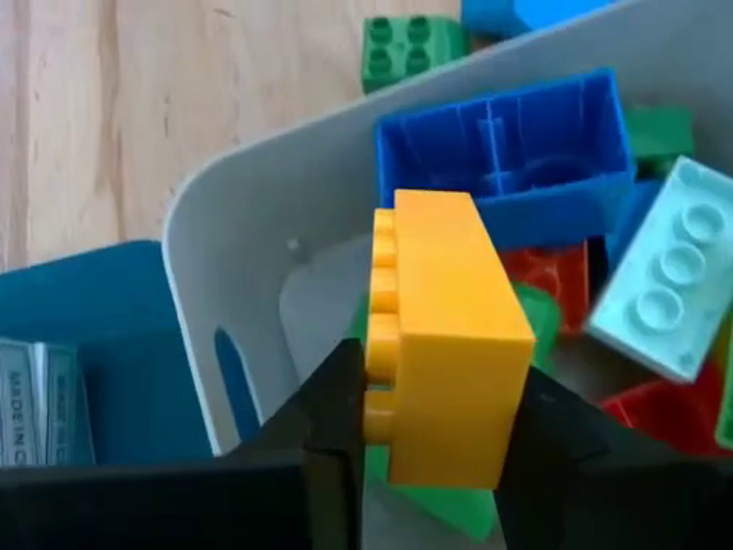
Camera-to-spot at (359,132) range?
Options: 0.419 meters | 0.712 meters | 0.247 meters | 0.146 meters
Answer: 0.146 meters
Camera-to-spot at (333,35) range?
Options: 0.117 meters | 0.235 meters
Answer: 0.235 meters
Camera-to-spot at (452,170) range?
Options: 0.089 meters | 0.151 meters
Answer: 0.151 meters
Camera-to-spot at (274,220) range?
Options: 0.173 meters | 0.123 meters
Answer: 0.173 meters
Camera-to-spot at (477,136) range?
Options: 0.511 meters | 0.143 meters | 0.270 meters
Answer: 0.143 meters
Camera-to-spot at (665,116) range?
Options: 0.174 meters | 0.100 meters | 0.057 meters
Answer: 0.174 meters
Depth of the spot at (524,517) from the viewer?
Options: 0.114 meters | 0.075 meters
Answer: 0.075 meters
